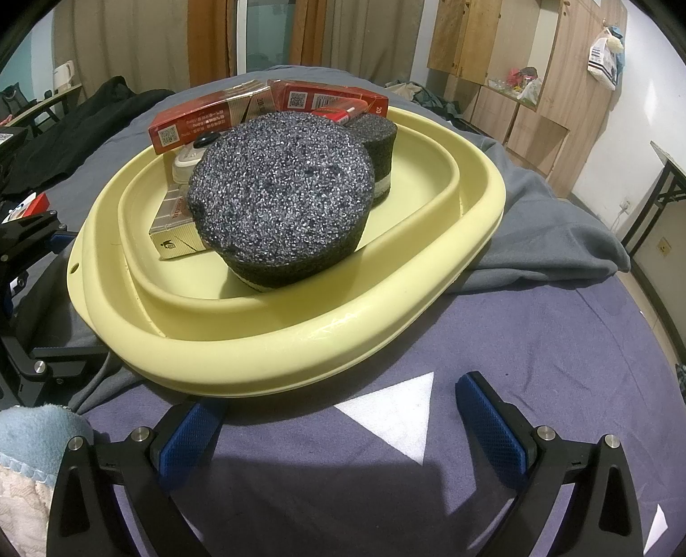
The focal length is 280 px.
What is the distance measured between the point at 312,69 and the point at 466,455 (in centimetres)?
67.8

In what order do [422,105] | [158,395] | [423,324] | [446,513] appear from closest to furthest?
[446,513]
[158,395]
[423,324]
[422,105]

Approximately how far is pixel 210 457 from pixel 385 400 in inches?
2.43

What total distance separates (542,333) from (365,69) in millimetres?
1764

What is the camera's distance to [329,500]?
0.064 metres

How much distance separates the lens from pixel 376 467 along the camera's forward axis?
0.234 feet

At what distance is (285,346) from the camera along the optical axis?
0.202 ft

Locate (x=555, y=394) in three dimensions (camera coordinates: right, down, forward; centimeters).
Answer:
(8.7, 4.5, 8.2)

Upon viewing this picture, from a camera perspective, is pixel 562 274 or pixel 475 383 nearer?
pixel 475 383

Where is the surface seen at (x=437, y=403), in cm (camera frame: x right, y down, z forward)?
(3.2, 4.2, 8.5)

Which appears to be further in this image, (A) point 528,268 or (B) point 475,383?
(A) point 528,268

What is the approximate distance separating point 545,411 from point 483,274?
6.9 cm

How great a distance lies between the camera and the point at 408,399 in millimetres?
86

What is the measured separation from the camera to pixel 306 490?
6.6 centimetres

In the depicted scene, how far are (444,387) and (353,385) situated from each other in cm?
3.3

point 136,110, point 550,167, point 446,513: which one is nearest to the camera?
point 446,513

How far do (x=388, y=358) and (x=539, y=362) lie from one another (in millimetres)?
67

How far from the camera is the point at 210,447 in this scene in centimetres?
7.3

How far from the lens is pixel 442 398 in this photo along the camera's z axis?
8.6 centimetres

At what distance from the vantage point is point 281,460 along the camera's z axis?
7.3 centimetres

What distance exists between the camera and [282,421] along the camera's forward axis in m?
0.081

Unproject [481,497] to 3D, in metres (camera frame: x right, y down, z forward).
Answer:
(0.045, 0.069, 0.061)

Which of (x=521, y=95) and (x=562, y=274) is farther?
(x=521, y=95)
